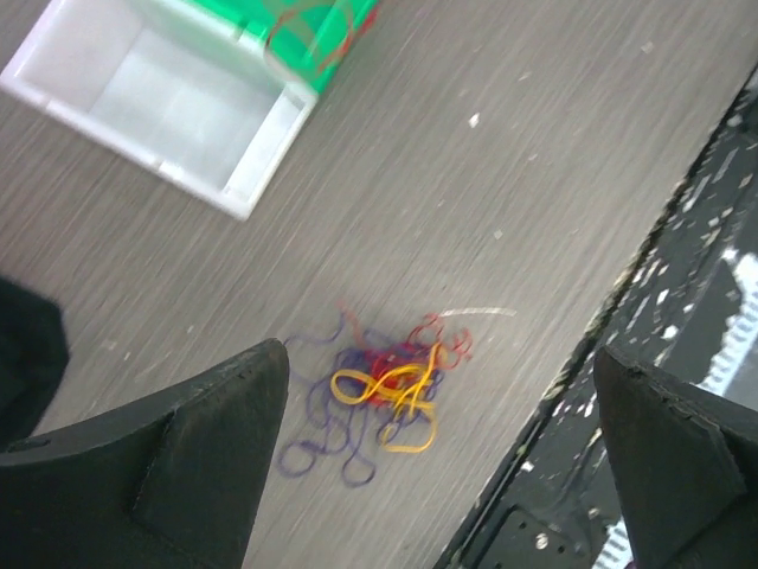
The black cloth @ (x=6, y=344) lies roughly 0.400 m from the fingertips.
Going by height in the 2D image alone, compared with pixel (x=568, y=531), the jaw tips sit higher.
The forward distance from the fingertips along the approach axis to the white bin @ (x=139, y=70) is 0.344 m.
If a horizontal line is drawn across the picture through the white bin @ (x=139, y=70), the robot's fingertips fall below it.
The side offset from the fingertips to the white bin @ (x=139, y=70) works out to 0.265 m left.
